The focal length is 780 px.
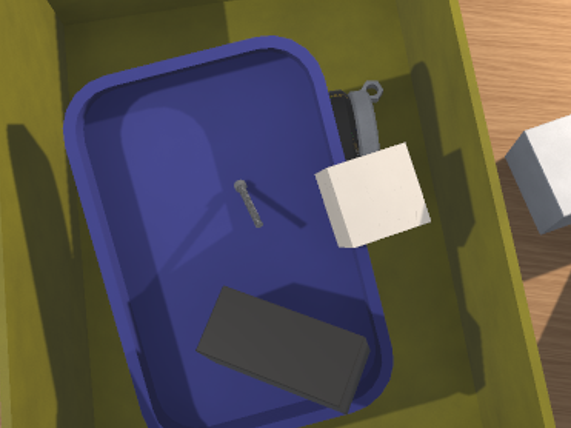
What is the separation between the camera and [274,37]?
0.484 meters

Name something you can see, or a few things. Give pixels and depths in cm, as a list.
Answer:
- tray (203, 236): 52.0 cm
- block (285, 348): 46.1 cm

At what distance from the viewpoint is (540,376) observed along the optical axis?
0.430 metres

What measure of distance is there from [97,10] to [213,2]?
0.099 metres

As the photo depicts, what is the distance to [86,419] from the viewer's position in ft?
1.894

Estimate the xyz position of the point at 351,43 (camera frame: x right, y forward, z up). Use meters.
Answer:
(0.056, 0.664, 0.146)

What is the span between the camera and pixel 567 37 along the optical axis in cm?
66.1

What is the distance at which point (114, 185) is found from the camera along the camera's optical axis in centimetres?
51.3

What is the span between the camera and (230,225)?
520 millimetres

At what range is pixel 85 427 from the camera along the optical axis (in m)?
0.571

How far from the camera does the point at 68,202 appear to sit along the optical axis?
61.2 cm

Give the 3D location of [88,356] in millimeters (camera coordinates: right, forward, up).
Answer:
(-152, 605, -110)
